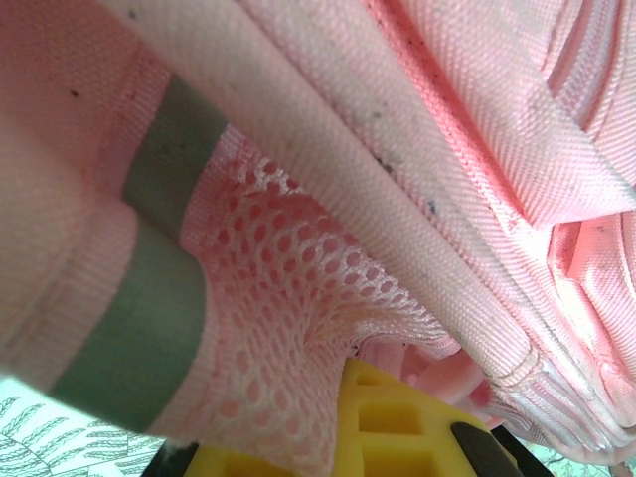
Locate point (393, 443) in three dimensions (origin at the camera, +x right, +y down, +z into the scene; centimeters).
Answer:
(1.1, 3.1, 5.8)

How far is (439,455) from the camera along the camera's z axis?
5.6 cm

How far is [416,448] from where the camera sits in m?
0.057

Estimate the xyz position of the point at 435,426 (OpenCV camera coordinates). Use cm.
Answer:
(1.8, 3.0, 6.2)

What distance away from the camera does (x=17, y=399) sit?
0.433 ft

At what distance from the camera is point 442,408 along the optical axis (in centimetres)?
6.7

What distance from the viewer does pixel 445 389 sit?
0.326 ft

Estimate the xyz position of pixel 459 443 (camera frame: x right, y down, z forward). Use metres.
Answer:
(0.021, 0.030, 0.057)

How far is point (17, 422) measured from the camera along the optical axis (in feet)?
0.436

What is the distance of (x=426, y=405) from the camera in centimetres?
6.8

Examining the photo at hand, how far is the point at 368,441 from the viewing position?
5.7cm

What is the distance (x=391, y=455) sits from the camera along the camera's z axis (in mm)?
56
